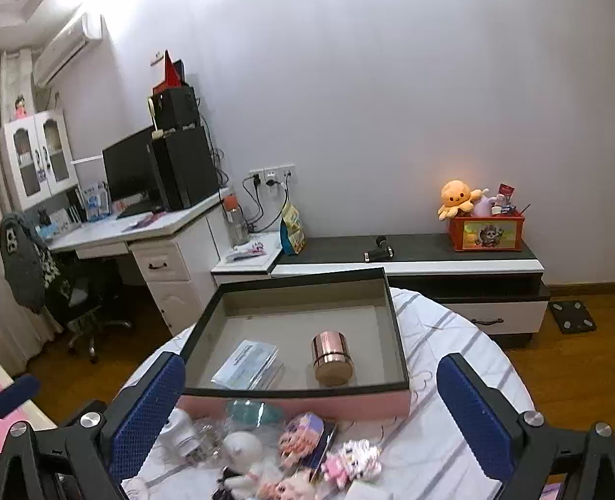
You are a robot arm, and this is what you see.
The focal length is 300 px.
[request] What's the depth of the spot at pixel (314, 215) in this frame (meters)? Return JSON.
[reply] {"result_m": 1.54}
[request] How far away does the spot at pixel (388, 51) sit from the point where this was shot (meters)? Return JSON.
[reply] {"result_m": 1.09}
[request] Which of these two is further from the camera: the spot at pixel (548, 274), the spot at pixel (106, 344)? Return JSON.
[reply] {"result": "spot at pixel (106, 344)"}
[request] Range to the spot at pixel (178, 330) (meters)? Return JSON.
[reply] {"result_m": 1.41}
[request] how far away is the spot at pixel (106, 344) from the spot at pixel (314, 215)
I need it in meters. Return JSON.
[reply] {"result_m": 1.62}
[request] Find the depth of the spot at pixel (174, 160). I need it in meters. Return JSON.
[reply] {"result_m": 1.23}
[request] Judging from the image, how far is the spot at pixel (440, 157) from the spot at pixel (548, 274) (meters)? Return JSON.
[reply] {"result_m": 0.92}
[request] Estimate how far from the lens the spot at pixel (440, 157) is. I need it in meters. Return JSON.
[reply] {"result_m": 1.24}
